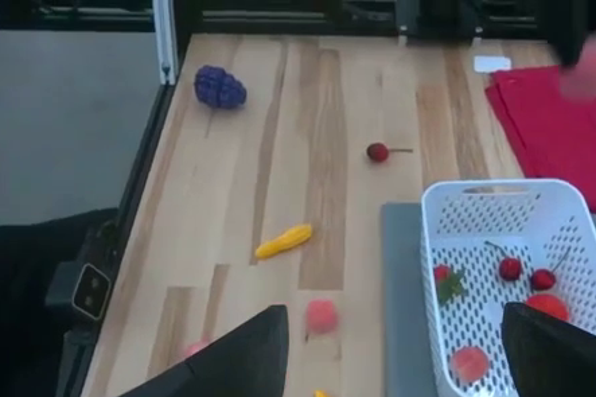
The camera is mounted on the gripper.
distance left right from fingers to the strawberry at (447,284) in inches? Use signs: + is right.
3.0

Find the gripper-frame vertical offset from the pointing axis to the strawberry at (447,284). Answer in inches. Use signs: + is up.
-4.9

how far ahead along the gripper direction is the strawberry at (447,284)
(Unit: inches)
10.9

